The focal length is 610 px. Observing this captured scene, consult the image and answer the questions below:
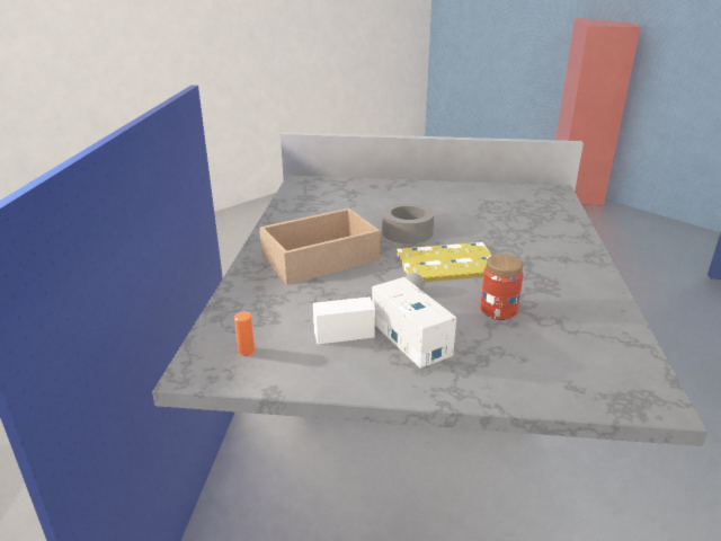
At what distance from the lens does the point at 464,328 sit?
3.330 feet

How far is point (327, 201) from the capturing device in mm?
1508

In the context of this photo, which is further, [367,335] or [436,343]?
[367,335]

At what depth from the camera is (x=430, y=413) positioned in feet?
2.75

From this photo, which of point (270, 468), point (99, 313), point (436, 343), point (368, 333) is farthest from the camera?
point (270, 468)

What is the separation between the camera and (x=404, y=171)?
5.356ft

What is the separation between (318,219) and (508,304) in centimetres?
44.8

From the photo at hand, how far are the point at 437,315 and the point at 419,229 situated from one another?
0.40 metres

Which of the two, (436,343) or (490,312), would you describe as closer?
(436,343)

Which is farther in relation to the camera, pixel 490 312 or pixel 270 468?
pixel 270 468

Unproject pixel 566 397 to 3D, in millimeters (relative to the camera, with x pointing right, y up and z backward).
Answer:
(293, -181, -863)

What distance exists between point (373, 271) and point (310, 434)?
0.98 m

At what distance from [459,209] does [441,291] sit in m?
0.40

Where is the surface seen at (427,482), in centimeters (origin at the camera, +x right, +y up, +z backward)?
(20.1, -63.6, -181.3)

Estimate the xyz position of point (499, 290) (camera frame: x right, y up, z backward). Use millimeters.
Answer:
(231, -33, -1004)

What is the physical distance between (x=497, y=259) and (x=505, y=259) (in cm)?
1.3

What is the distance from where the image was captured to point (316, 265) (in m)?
1.16

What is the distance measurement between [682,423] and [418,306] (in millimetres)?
395

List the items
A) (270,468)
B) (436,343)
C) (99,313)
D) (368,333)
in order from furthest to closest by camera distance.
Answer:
(270,468)
(99,313)
(368,333)
(436,343)

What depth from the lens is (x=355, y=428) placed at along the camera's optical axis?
2.01m

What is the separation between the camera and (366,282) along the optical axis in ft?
3.78

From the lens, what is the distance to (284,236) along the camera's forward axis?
4.068 feet

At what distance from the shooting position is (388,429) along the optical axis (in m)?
2.01
